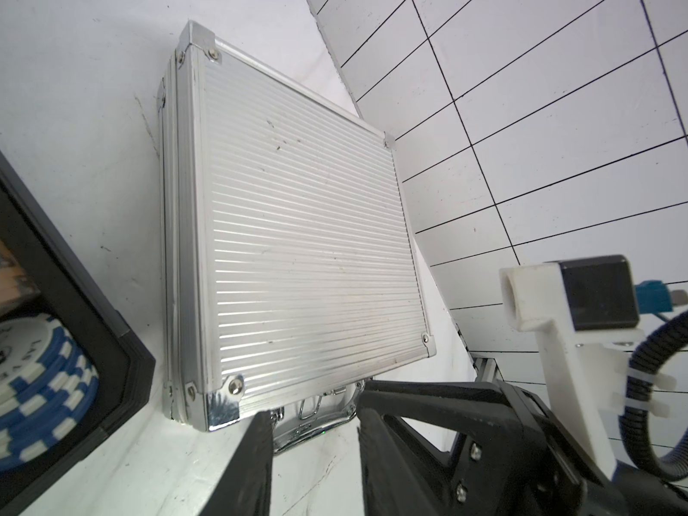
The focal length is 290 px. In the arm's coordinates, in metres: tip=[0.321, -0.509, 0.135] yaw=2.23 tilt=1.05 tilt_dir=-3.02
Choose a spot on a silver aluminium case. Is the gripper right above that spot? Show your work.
Silver aluminium case: pixel (297, 314)
Where the gripper would land: (184, 403)
Offset right in the image ≈ 0.035 m
Offset up in the image ≈ 0.044 m
Image right, in the arm's axes = (cos(yaw), sin(yaw)) = (cos(2.23), sin(2.23)) = (-0.612, 0.790)
Image up, in the arm's axes = (-sin(yaw), cos(yaw)) = (-0.790, -0.612)
Move = offset right * image right + offset up * image up = 0.035 * (-0.612, 0.790) + 0.044 * (-0.790, -0.612) = (-0.056, 0.001) m
Goal = tip + move = (0.321, -0.509) + (-0.056, 0.001) = (0.265, -0.508) m
Length of the move = sqrt((-0.056)^2 + 0.001^2) = 0.056 m
Lined up (within 0.02 m)? 0.056 >= 0.02, so no
